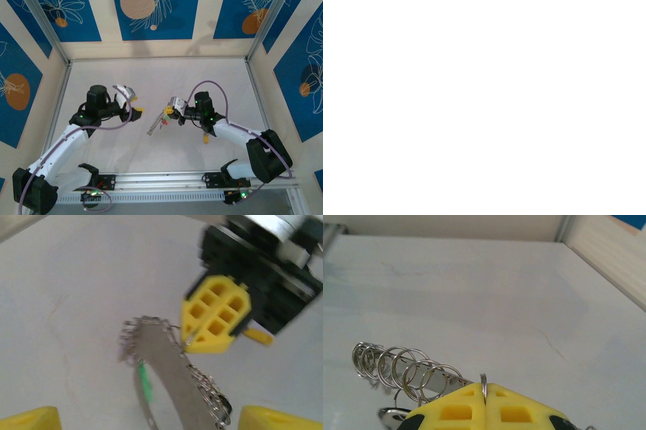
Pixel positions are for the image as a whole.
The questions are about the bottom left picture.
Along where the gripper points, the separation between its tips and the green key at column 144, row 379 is 22.8cm.
